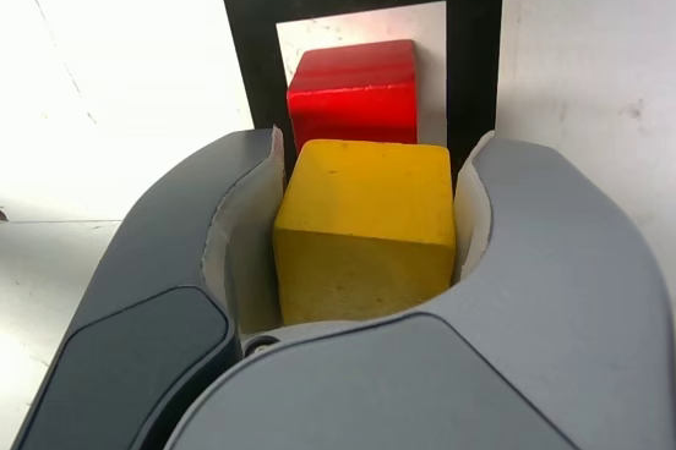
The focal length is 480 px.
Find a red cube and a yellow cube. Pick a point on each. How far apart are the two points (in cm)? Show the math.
Red cube: at (353, 92), depth ~ 14.9 cm
Yellow cube: at (364, 229), depth ~ 10.7 cm
Gap across the image ~ 3.8 cm
Depth gap = 14.9 - 10.7 = 4.2 cm
Straight-line distance = sqrt(gap across the image**2 + depth gap**2) = sqrt(3.8**2 + 4.2**2) = 5.7 cm
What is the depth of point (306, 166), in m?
0.126
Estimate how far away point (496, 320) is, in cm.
6.1
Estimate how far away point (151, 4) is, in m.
0.185
